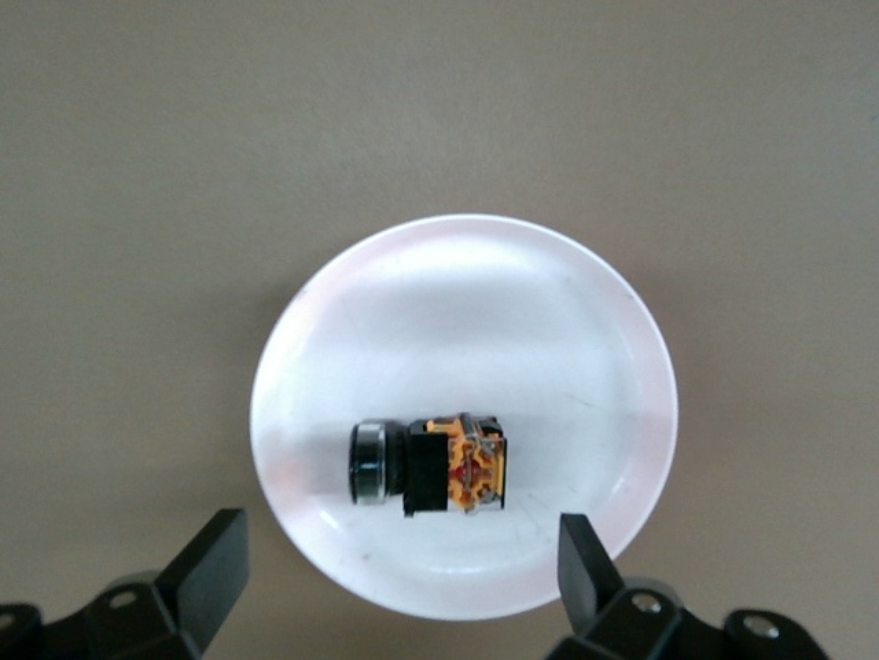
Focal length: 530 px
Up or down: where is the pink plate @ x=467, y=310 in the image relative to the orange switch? up
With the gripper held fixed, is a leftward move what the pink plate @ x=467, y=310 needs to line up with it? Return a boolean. true
